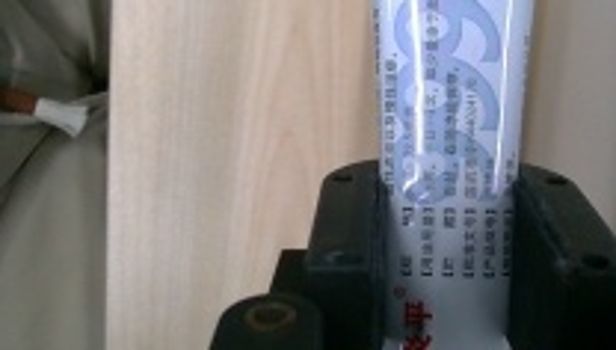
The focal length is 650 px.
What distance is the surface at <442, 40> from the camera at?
About 8.3 cm

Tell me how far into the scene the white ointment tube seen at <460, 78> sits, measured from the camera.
About 8.4 cm

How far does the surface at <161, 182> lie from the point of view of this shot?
About 25.4 cm

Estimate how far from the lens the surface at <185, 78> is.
About 24.8 cm

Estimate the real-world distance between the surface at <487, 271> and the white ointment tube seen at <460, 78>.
About 2.7 cm

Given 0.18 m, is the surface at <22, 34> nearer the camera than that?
No

